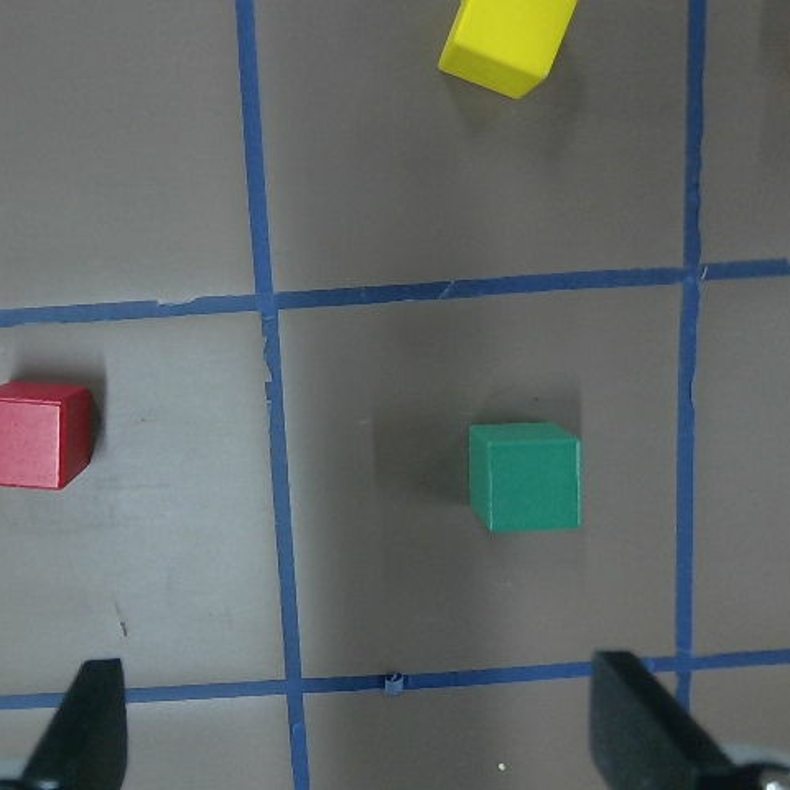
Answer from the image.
From the camera's view, which way should the gripper move to reach the red block at pixel (33,428): left or right? Left
Is the strip of image to the left of the red block at pixel (33,428) wider than the strip to its right? No
If the photo is revealed on screen with an upward wipe, which of the yellow block at pixel (502,48) or the red block at pixel (33,428) shows up first? The red block
If you covered the half of the photo that doesn't show the green block at pixel (524,461), which half would stay visible, right or left? Right
In a right-to-left scan of the image, is the green block at pixel (524,461) met after or before the midpoint? Before
